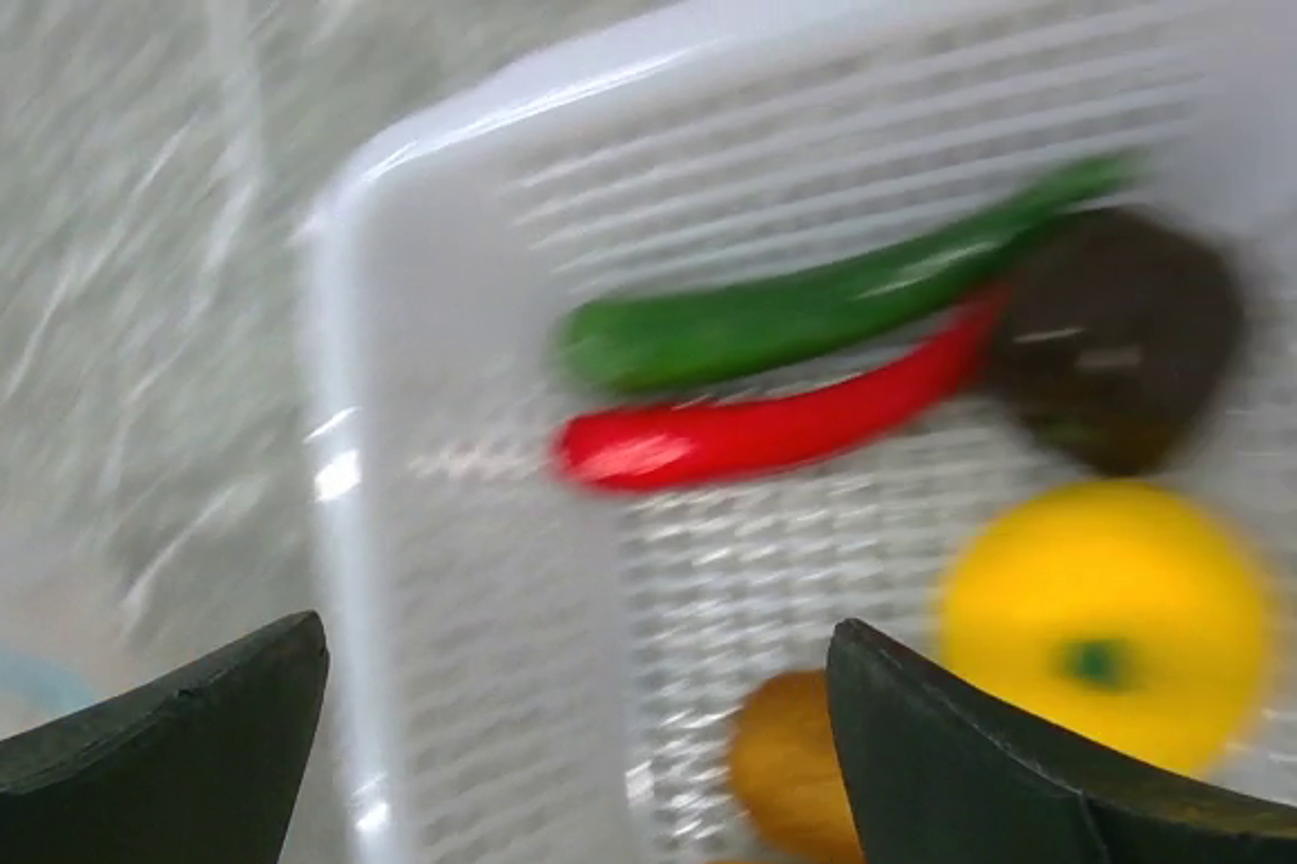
Prompt: 2 cm wide hole, the dark brown round at column 1115, row 347 pass or not
Response: nope

Prompt: Estimate how far from the lens the yellow round at column 1106, row 608 is. Give it in cm.
Response: 19.4 cm

